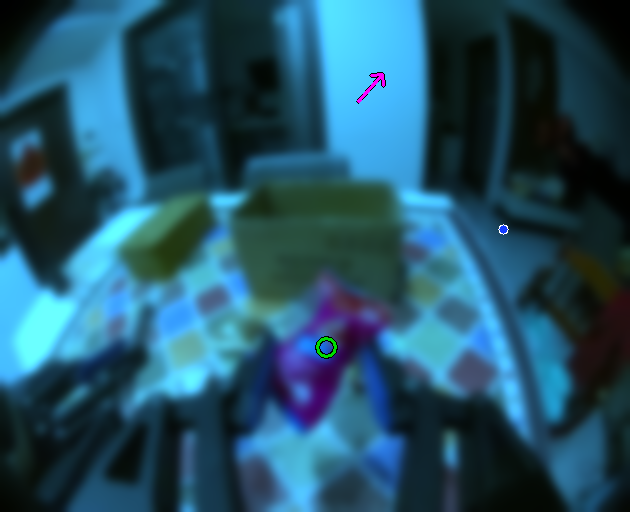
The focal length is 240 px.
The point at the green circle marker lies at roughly 9.4 cm from the camera.
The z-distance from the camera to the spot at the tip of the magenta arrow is 97.6 cm.
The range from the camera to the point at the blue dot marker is 183.9 cm.
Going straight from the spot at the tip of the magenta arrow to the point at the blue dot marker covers 181.5 cm.
